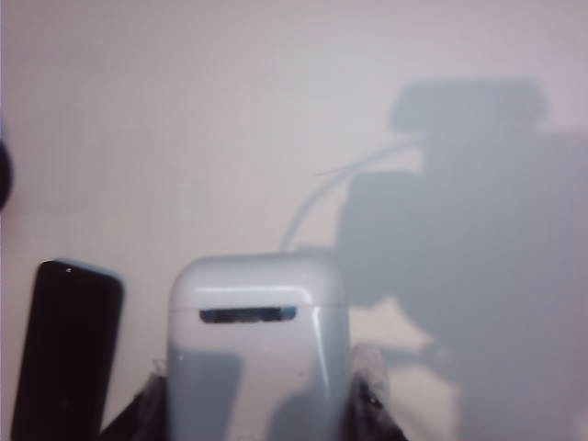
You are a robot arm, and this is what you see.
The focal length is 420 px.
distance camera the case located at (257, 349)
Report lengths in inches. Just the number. 3.4
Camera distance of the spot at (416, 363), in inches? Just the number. 10.3
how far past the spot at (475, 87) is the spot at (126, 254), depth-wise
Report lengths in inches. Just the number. 2.9
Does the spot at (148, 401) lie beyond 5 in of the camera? Nope
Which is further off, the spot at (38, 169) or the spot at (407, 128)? spot at (38, 169)
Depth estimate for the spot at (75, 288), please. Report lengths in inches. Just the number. 13.0
